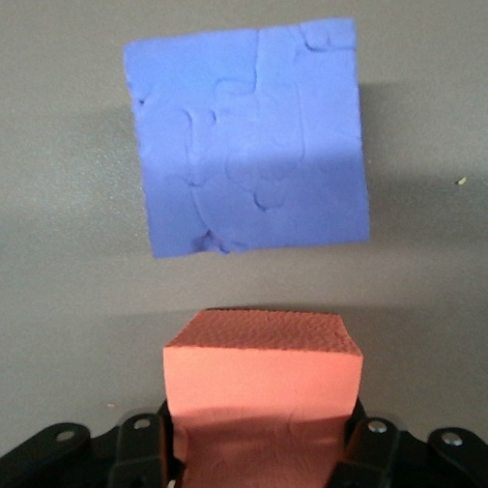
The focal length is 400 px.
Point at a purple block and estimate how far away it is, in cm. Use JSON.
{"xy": [249, 113], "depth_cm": 10.5}
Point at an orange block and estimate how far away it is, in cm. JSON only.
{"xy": [262, 383], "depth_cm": 12.4}
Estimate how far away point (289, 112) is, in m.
0.105
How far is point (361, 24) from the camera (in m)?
0.157
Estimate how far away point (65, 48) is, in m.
0.160
